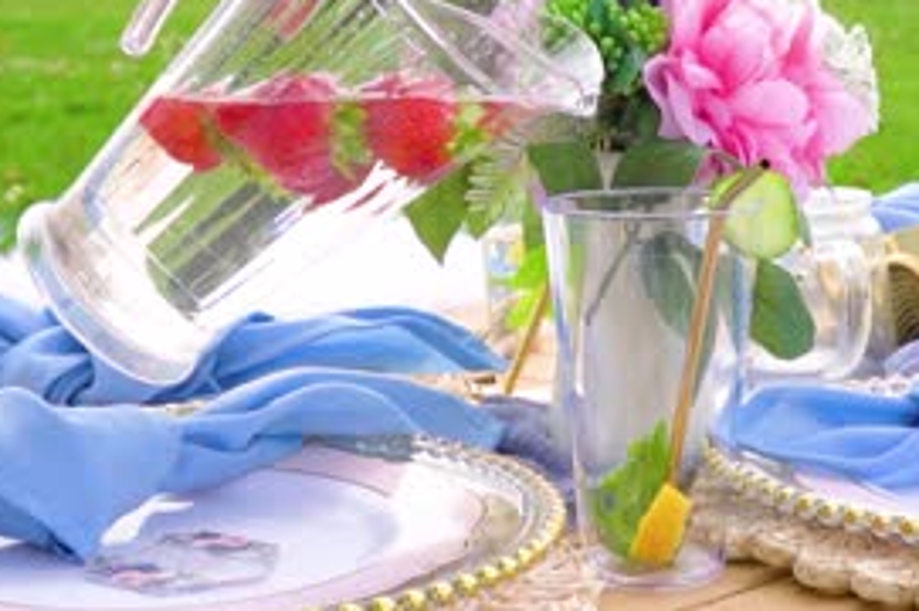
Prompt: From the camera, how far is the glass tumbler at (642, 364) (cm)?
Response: The camera is 140.8 cm from the glass tumbler at (642, 364).

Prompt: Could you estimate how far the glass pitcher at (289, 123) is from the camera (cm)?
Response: It's 129.1 cm away.

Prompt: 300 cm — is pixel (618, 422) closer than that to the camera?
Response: yes

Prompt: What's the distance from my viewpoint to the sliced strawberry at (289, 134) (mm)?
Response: Its depth is about 1293 mm.

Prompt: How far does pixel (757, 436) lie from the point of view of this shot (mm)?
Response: Its depth is about 1476 mm.

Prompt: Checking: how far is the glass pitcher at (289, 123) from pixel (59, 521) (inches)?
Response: ~7.3 in

